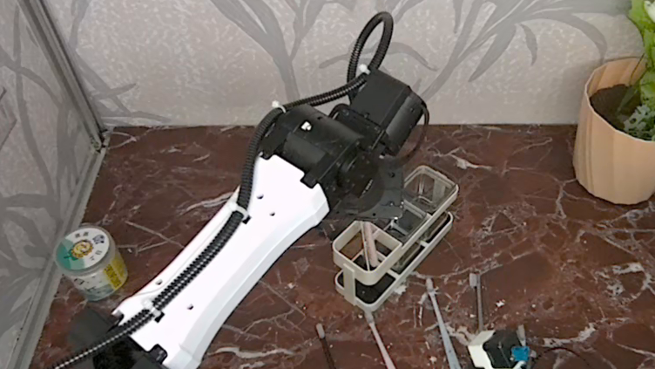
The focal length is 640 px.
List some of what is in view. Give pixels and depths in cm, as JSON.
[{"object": "peach ribbed flower pot", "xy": [611, 160], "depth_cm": 102.2}]
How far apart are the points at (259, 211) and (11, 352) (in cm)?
72.4
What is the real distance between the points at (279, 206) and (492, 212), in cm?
66.9
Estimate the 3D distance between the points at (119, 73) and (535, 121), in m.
0.791
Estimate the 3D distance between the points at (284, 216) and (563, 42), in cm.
79.8
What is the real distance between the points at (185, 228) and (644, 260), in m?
0.765
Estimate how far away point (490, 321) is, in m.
0.976
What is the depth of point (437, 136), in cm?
124.2
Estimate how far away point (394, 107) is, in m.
0.593
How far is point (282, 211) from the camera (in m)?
0.506
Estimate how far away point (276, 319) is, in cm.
97.9
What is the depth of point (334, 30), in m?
1.112
